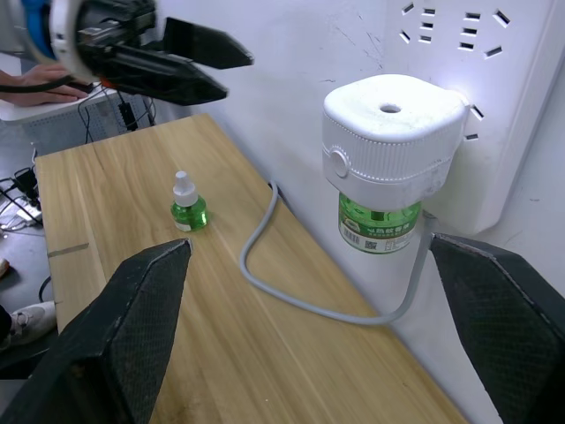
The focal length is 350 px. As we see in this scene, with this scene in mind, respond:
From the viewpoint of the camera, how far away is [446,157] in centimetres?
15.5

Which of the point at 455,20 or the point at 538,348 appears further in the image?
the point at 455,20

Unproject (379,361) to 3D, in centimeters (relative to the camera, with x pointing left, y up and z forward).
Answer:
(-9.3, -14.3, 32.4)

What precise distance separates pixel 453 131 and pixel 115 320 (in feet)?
0.479

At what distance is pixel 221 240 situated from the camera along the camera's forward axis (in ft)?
1.403

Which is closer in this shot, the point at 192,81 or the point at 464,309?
the point at 464,309

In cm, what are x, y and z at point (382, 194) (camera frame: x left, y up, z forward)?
(-4.6, 0.7, 15.8)

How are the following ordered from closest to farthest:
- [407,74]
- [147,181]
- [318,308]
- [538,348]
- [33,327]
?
1. [538,348]
2. [407,74]
3. [318,308]
4. [147,181]
5. [33,327]

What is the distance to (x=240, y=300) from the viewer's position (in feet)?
1.207

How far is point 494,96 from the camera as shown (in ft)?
0.516

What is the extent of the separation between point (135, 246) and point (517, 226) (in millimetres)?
390

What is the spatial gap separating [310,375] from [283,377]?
2.4 centimetres

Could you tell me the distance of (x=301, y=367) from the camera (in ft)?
1.049

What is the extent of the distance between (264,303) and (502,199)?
0.827 feet

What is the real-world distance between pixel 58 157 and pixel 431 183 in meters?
0.586

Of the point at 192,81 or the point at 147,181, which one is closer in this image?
the point at 192,81

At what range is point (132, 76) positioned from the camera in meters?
0.213

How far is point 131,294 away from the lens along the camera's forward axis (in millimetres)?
68

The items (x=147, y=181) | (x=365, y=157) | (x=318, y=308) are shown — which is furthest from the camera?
(x=147, y=181)

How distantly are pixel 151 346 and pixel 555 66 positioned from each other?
17.5 cm

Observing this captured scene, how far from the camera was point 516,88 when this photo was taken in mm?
148

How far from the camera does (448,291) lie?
0.306 feet

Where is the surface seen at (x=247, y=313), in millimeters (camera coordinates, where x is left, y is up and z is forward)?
(35, -107, 358)
